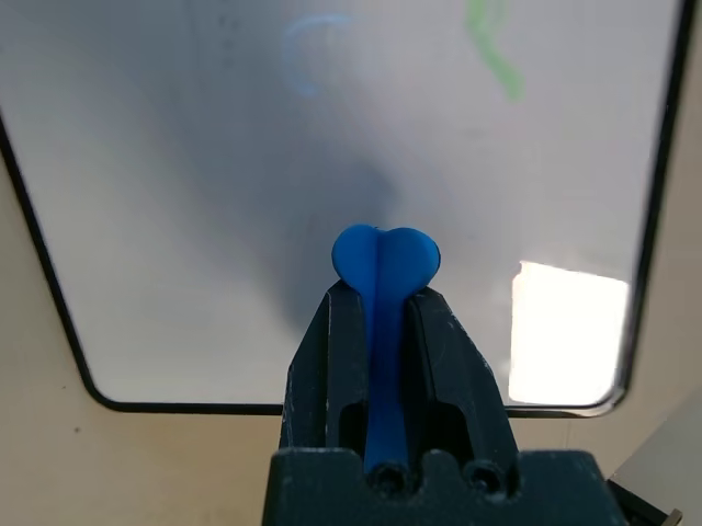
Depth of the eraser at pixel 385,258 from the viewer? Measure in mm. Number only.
109

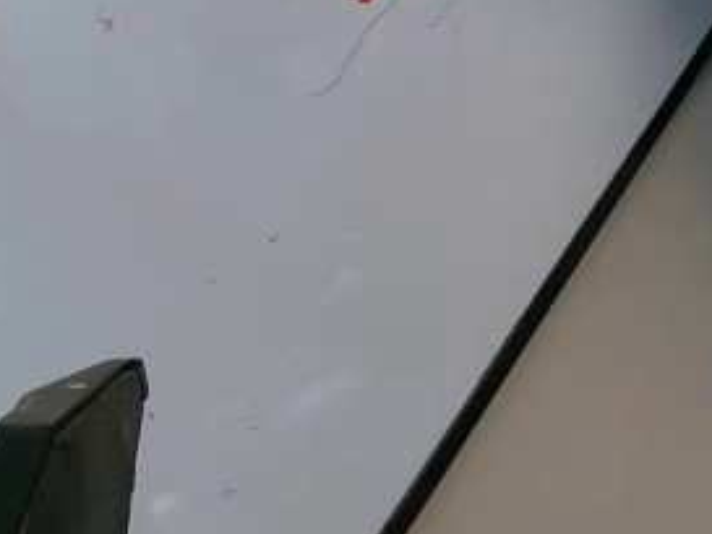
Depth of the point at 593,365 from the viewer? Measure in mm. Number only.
242

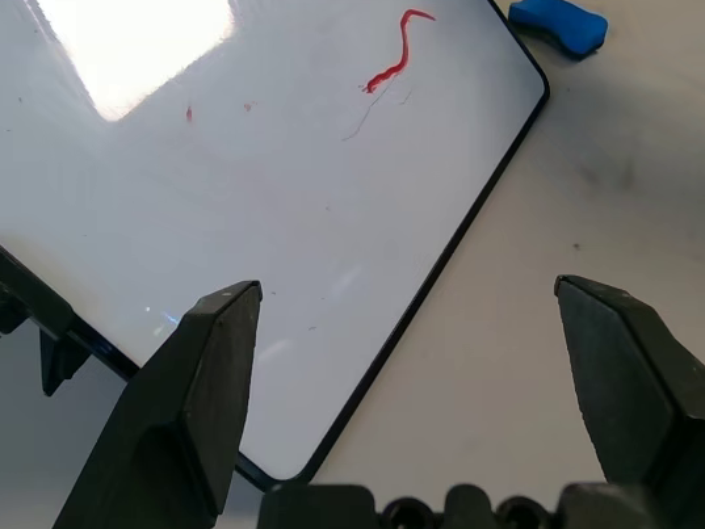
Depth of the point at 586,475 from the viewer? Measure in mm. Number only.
185

